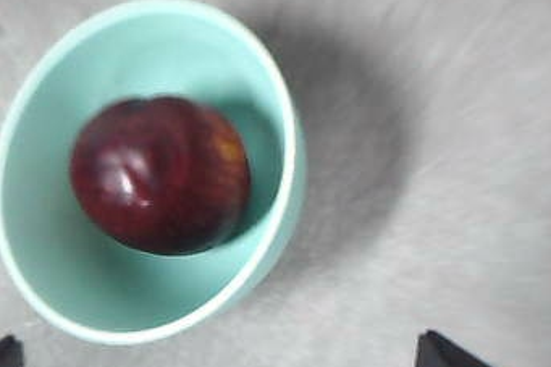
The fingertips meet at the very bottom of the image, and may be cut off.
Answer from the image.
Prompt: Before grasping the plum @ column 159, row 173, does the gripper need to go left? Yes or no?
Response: Yes.

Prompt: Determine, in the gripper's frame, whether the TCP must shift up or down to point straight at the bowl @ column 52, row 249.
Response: Down.

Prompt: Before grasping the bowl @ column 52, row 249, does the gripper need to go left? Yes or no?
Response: Yes.

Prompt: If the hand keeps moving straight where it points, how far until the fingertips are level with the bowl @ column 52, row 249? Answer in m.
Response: 0.144 meters.

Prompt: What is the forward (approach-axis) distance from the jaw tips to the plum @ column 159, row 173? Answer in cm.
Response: 12.2 centimeters.

